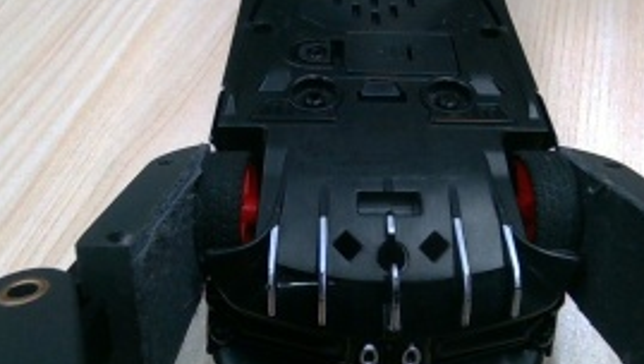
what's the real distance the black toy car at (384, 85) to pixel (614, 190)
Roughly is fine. 42 mm
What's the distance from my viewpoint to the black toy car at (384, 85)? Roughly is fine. 96 mm
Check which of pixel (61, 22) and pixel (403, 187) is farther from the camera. Pixel (61, 22)
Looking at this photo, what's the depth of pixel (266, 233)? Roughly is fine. 78 mm
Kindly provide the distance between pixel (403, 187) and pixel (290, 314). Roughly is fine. 25 mm
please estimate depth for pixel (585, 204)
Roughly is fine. 81 mm
